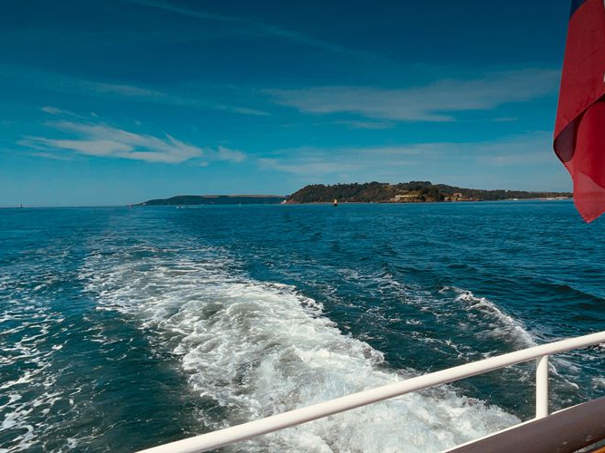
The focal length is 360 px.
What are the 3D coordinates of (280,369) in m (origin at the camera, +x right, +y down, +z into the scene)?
(-0.48, 3.05, 7.77)

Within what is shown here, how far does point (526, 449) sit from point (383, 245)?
95.6 ft

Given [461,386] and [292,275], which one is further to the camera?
[292,275]

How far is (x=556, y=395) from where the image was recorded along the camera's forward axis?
6931mm

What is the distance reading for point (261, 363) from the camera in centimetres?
810

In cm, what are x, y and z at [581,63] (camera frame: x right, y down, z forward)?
(213, -125, 294)

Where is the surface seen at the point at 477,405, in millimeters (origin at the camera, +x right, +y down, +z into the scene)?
(2975, 3065, 6450)

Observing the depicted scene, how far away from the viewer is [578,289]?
15.3 meters

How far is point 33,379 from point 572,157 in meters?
9.88

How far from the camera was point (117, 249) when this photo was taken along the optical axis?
90.3 feet

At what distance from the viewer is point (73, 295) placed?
14.0 m

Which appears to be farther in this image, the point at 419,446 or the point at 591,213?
the point at 419,446

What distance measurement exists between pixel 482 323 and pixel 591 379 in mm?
3292

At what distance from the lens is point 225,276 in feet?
57.5

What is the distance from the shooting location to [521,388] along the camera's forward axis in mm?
7097

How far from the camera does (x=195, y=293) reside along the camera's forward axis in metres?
14.1

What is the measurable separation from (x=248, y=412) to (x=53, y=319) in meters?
8.63

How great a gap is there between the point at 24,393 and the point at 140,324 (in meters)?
3.81

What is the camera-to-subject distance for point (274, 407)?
251 inches

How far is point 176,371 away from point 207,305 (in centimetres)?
474

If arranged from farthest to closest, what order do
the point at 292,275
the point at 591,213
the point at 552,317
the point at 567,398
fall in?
the point at 292,275 → the point at 552,317 → the point at 567,398 → the point at 591,213

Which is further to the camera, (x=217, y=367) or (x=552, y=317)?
(x=552, y=317)

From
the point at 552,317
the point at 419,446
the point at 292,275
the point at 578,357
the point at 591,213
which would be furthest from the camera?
the point at 292,275
